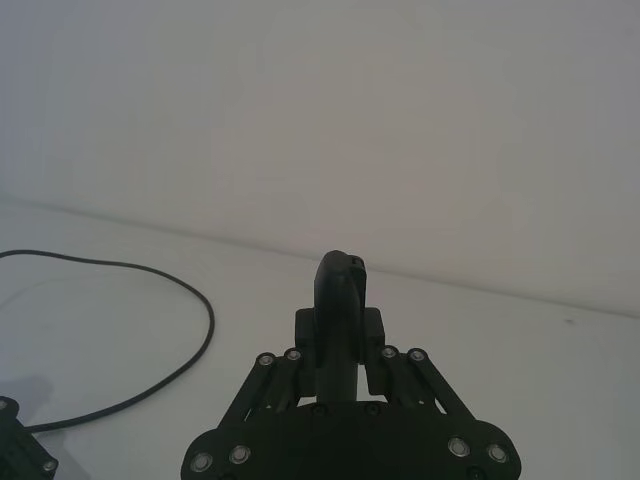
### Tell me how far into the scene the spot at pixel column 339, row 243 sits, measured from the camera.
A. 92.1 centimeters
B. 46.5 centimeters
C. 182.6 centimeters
B

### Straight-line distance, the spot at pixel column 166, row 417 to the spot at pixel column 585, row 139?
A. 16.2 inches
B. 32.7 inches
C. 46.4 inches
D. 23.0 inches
A

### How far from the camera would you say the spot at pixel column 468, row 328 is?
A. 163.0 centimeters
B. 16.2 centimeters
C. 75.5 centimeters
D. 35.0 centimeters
D

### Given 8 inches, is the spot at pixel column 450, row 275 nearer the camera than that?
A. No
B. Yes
A

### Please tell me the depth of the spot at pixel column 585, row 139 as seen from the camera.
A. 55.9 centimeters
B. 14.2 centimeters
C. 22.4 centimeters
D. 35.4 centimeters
D

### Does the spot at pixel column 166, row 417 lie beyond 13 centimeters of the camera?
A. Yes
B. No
A

